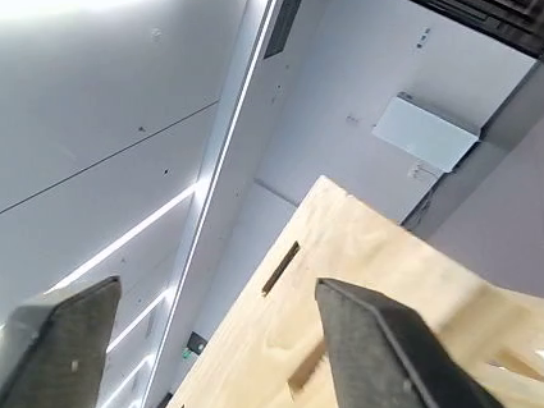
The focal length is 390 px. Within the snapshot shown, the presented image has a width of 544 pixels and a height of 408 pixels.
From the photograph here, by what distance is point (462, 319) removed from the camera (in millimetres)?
123

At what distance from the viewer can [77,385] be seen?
2.67 inches

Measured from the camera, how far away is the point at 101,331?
8.3 cm

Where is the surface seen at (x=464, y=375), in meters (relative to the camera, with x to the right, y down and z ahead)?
(0.032, 0.028, 0.065)

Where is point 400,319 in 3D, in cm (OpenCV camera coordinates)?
(2.3, 2.1, 7.3)

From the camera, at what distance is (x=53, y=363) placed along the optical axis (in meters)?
0.058

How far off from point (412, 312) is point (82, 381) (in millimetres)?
66

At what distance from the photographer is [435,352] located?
0.221ft

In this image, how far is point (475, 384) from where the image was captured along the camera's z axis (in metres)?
0.065

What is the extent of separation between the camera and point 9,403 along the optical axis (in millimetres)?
45

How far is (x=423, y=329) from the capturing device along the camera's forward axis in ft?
0.235

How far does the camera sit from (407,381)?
64 mm

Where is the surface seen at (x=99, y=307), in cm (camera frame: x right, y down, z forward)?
(-3.9, 2.3, 8.2)
